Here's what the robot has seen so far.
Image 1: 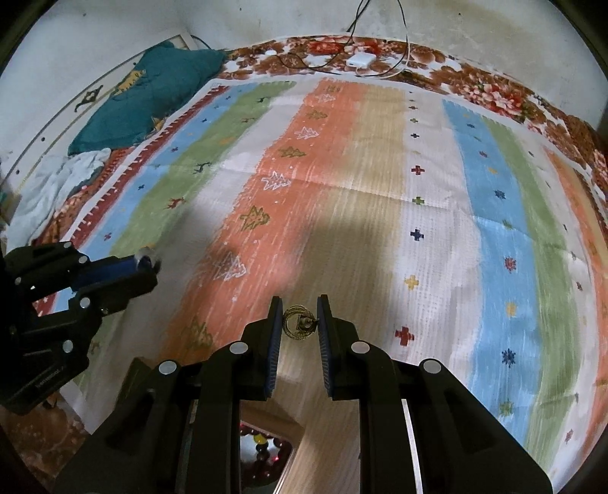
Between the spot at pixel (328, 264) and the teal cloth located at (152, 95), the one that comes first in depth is the spot at pixel (328, 264).
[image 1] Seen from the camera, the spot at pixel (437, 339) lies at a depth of 180 mm.
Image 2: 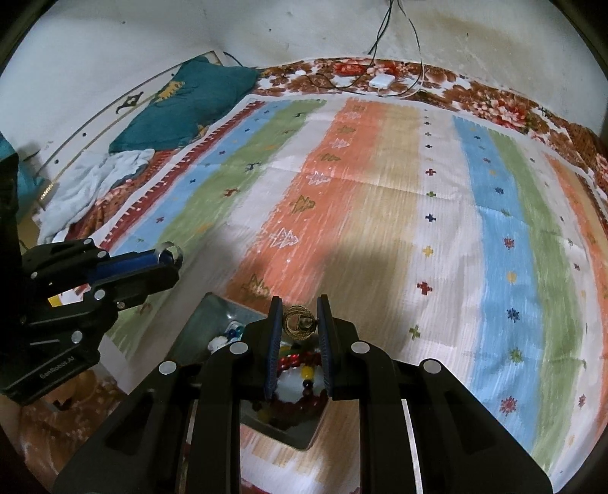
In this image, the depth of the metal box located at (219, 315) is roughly 224 mm.
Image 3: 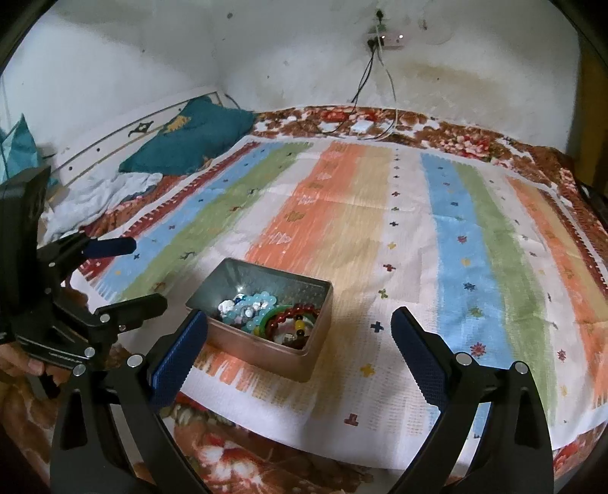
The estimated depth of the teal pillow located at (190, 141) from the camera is 746 mm.
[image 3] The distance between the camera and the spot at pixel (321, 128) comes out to 920 mm.
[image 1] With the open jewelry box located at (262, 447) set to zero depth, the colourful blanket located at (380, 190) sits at 137 mm.
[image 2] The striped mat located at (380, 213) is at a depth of 319 mm.
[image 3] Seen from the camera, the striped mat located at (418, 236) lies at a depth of 381 mm.
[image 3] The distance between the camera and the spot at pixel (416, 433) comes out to 147 mm.
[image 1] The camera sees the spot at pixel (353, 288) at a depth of 221 mm.
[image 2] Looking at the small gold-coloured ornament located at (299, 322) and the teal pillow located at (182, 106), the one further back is the teal pillow.
